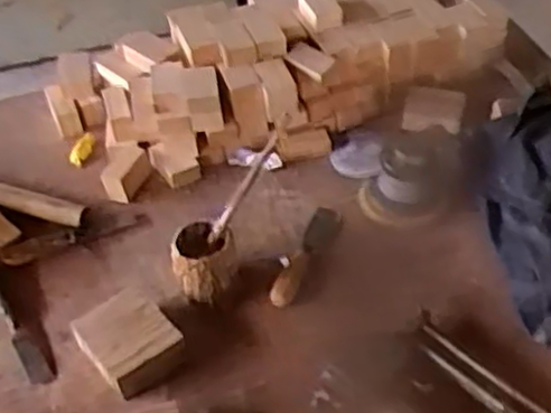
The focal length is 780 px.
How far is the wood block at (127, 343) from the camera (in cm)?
85.9
